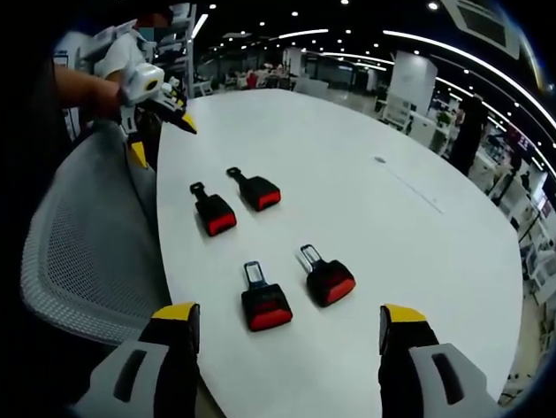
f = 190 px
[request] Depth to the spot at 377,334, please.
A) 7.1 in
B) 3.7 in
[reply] A) 7.1 in
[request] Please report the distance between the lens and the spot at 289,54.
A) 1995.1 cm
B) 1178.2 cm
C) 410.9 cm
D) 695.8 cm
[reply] C) 410.9 cm
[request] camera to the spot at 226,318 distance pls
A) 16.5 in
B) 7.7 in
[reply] B) 7.7 in
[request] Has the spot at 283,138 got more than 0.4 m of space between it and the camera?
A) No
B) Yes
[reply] B) Yes
